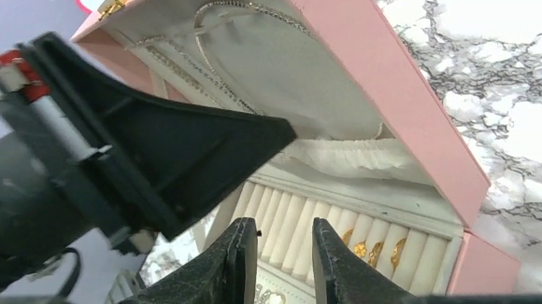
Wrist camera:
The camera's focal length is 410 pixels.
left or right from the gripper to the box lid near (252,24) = left
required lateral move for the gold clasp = left
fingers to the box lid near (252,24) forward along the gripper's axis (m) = 0.069
